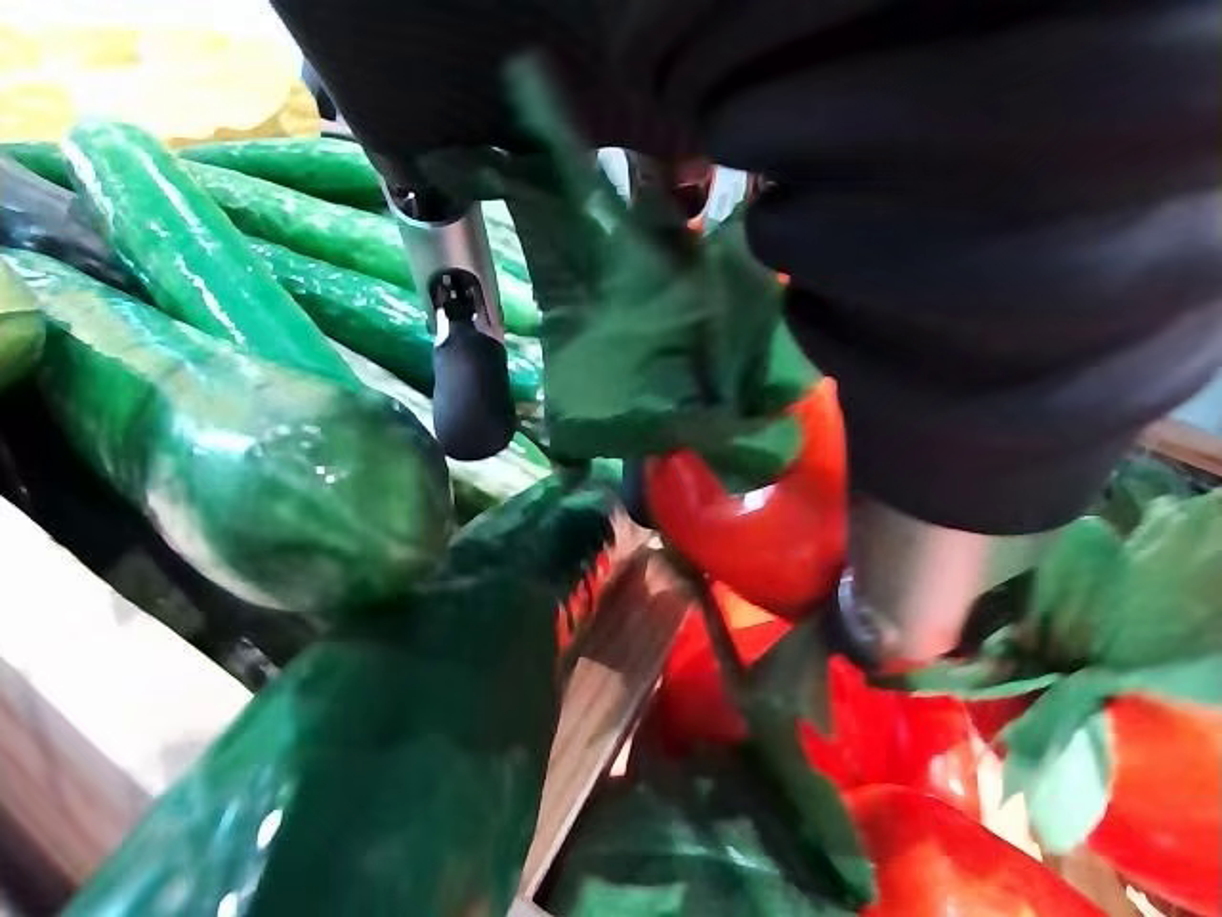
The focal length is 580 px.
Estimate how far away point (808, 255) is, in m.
0.06
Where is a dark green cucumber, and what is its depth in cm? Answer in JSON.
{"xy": [298, 488], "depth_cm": 7.3}
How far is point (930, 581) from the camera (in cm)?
8.1
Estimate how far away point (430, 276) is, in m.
0.12
